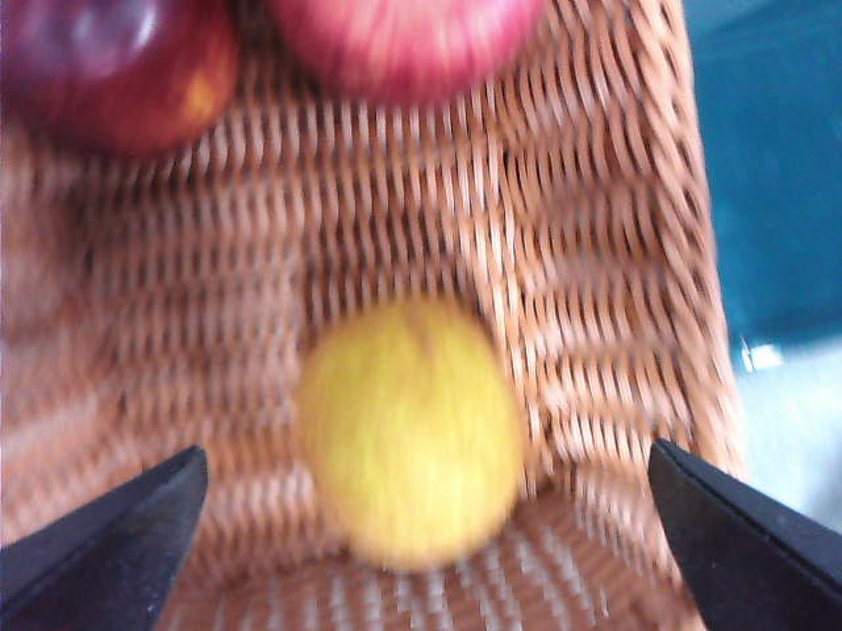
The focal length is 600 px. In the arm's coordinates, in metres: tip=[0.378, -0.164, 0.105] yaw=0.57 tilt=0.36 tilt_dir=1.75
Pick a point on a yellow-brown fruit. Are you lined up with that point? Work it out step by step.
Yellow-brown fruit: pixel (411, 435)
Where the gripper would land: (421, 434)
Offset right in the image ≈ -0.003 m
Offset up in the image ≈ -0.001 m
Image right, in the arm's axes = (cos(yaw), sin(yaw)) = (cos(0.57), sin(0.57)) = (0.842, 0.540)
Image up, in the arm's axes = (-sin(yaw), cos(yaw)) = (-0.540, 0.842)
Move = offset right × image right + offset up × image up = -0.003 × (0.842, 0.540) + (-0.001) × (-0.540, 0.842) = (-0.002, -0.002) m
Target = tip + move = (0.378, -0.164) + (-0.002, -0.002) = (0.376, -0.166) m
Length of the move = √((-0.002)² + (-0.002)²) = 0.003 m
Lined up (within 0.02 m)? 0.003 < 0.02, so yes
